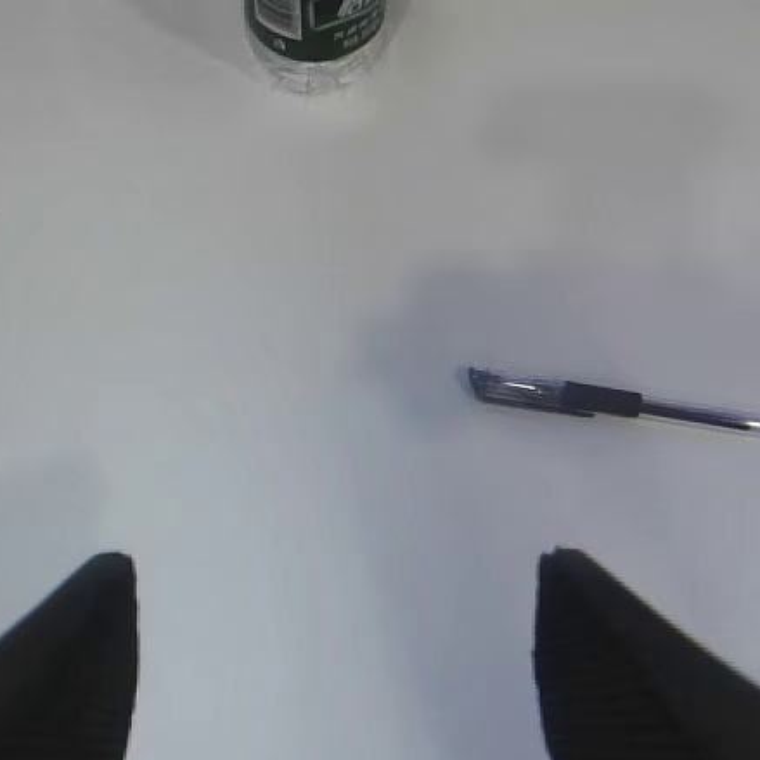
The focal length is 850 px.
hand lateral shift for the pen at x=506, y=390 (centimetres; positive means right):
7
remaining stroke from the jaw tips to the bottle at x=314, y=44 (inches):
11
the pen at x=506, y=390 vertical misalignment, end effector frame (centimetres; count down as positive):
5
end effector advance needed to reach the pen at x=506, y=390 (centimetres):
22
